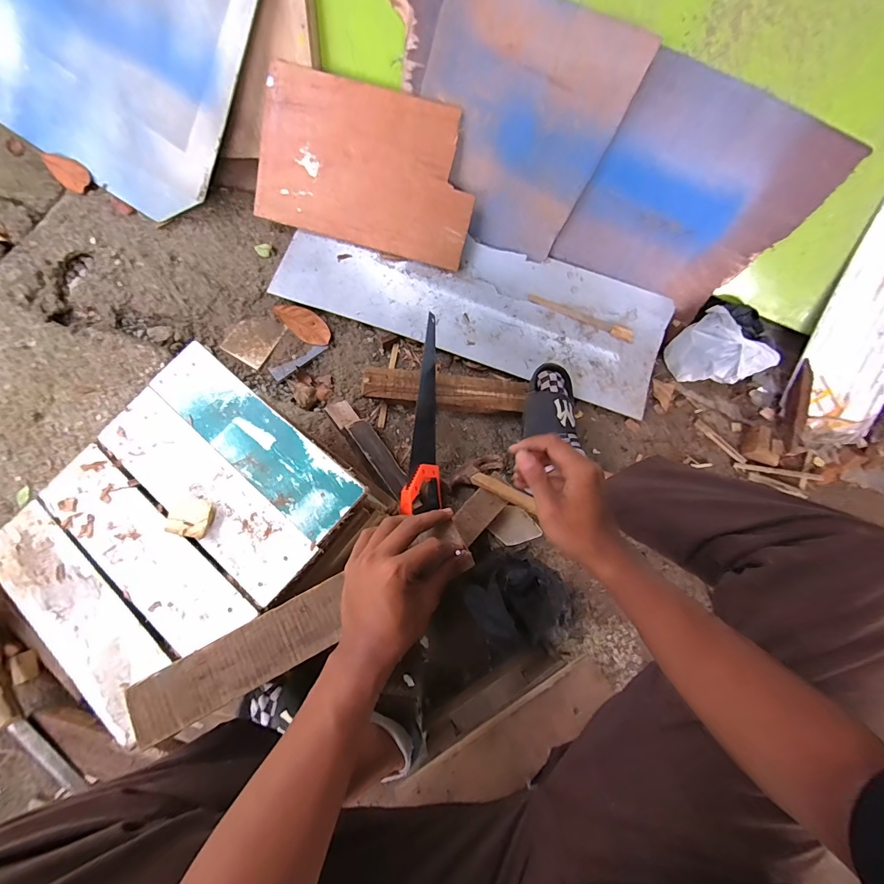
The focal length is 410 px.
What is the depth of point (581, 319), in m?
0.899
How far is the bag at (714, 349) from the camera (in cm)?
86.7
